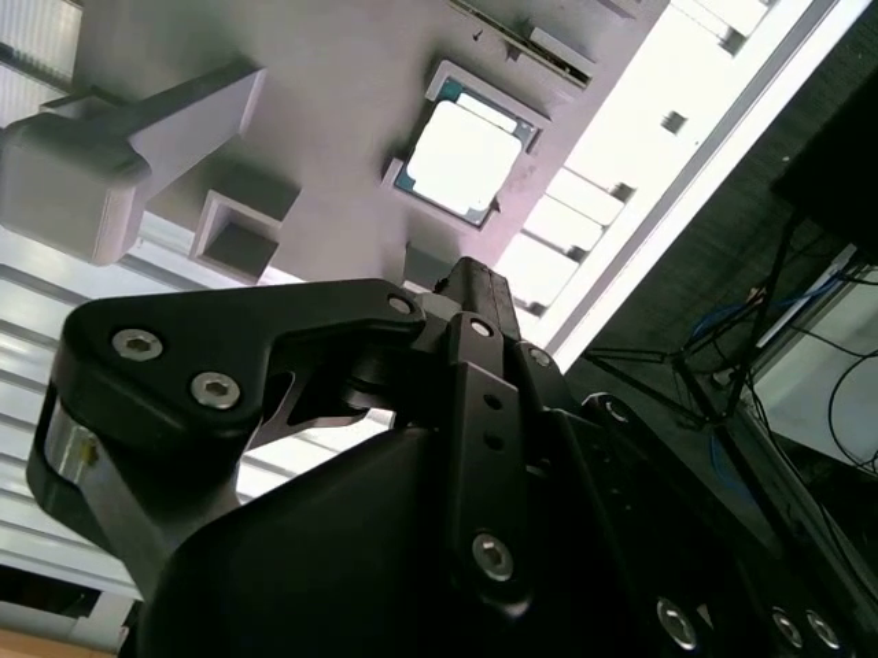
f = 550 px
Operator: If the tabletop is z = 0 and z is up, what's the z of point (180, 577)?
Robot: ~0.233 m
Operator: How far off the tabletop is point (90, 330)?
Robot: ~0.203 m
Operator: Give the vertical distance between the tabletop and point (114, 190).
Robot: ~0.139 m
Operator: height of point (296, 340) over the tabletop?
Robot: ~0.188 m
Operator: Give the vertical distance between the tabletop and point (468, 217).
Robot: ~0.016 m
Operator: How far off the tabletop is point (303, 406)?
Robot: ~0.184 m
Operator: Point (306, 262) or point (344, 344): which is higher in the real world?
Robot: Point (344, 344)
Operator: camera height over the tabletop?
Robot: ~0.266 m
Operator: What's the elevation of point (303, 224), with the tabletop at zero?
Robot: ~0.000 m
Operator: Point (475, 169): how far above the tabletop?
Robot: ~0.019 m
